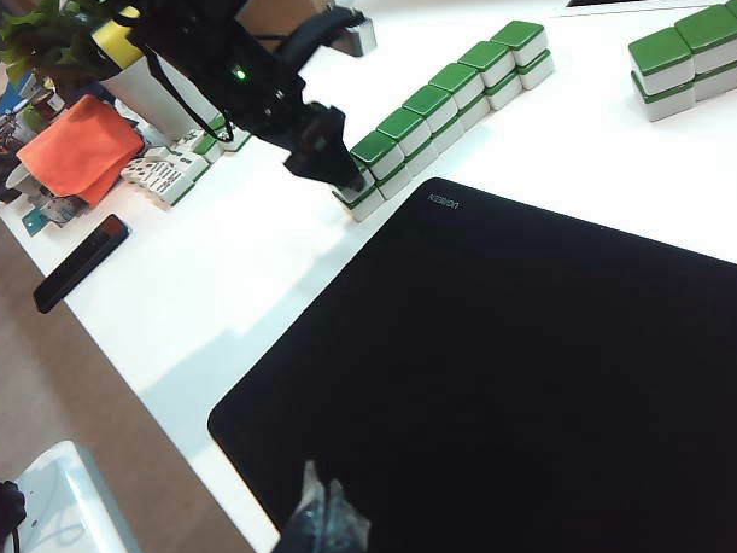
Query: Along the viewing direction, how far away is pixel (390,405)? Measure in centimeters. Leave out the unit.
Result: 36.1
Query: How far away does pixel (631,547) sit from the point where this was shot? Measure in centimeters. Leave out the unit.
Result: 24.7
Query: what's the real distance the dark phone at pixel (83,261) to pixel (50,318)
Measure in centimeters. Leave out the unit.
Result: 205.2
